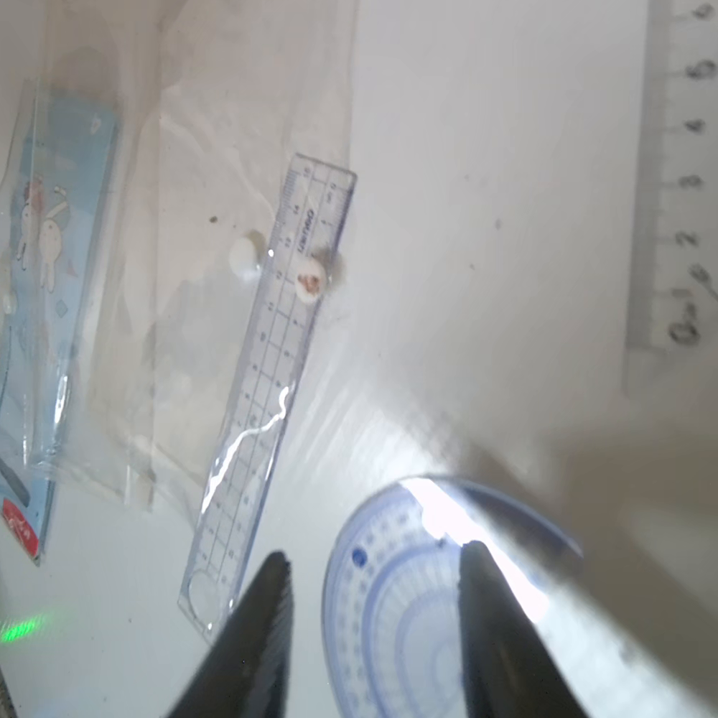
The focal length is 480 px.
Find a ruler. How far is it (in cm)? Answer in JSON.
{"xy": [318, 189], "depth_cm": 14.5}
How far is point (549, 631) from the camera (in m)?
0.107
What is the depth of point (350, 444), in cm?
13.8
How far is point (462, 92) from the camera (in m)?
0.119
